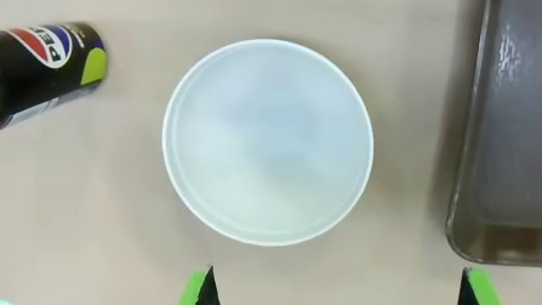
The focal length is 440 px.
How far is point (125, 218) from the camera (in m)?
0.299
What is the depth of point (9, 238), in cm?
31.3
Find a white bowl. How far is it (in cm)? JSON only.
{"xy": [269, 134], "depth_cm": 27.6}
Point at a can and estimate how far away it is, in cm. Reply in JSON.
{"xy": [3, 77], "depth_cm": 16.0}
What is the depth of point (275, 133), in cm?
27.5
